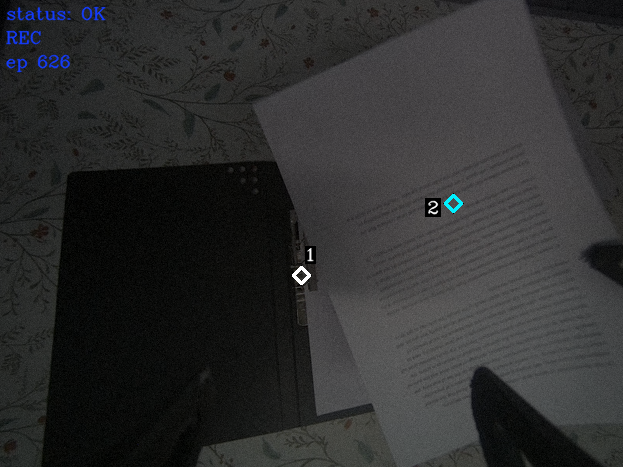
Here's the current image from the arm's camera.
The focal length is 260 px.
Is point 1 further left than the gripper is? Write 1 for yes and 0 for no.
1
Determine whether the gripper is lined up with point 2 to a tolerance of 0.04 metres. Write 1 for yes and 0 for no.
0
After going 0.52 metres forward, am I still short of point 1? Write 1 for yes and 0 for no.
0
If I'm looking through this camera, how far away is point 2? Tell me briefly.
About 0.201 metres from the camera.
